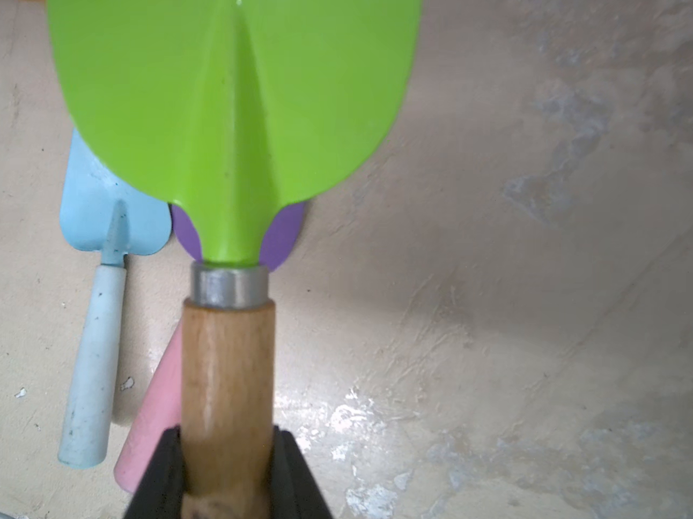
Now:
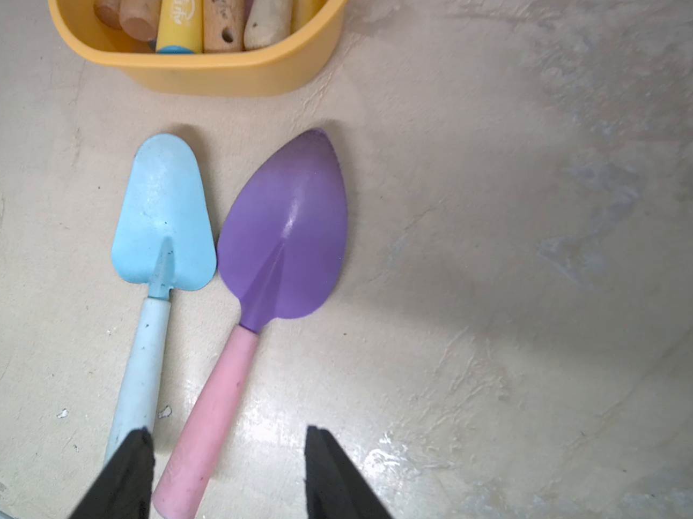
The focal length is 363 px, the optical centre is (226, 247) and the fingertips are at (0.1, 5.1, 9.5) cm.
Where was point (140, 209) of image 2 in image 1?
[87, 171]
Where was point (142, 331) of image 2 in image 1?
[96, 301]
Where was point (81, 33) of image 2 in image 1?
out of view
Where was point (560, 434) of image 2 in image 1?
[523, 377]
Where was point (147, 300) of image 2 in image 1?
[99, 267]
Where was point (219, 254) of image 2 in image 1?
[174, 214]
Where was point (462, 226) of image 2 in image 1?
[426, 170]
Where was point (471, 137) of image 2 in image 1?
[434, 74]
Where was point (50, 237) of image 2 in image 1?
out of view
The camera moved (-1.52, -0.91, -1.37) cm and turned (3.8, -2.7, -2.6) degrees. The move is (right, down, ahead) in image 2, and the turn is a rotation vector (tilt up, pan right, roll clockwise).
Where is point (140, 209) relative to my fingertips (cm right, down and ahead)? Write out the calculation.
Match in image 1: (87, 171)
Lens distortion: small
With the camera's turn undone = (87, 171) rotated by (-3.8, 2.7, 2.6) degrees = (111, 191)
Disparity in x = 111 - 140 = -29 px
Pixels from centre = 111 - 226 = -115 px
Depth = (focal length × move right - pixels from centre × move ahead) / disparity = (363 × (-1.52) - (-115) × (-1.37)) / (-29) = (-551.76 - 157.55) / (-29) = -709.31 / (-29) = 24.5 cm
Right of the camera ≈ -5.8 cm
Down from the camera ≈ -2.4 cm
From the fingertips = (right, down, depth) - fingertips = (-5.8, -2.4, 24.5) - (0.1, 5.1, 9.5) = (-5.9, -7.5, 15.0) cm
Between the fingers? no
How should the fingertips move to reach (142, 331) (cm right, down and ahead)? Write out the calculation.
Match in image 1: (96, 301)
Lens distortion: small
With the camera's turn undone = (96, 301) rotated by (-3.8, 2.7, 2.6) degrees = (111, 319)
Disparity in x = 111 - 142 = -31 px
Pixels from centre = 111 - 226 = -115 px
Depth = (focal length × move right - pixels from centre × move ahead) / disparity = (363 × (-1.52) - (-115) × (-1.37)) / (-31) = (-551.76 - 157.55) / (-31) = -709.31 / (-31) = 22.9 cm
Right of the camera ≈ -5.2 cm
Down from the camera ≈ 5.0 cm
From the fingertips = (right, down, depth) - fingertips = (-5.2, 5.0, 22.9) - (0.1, 5.1, 9.5) = (-5.3, -0.1, 13.4) cm
Between the fingers? no
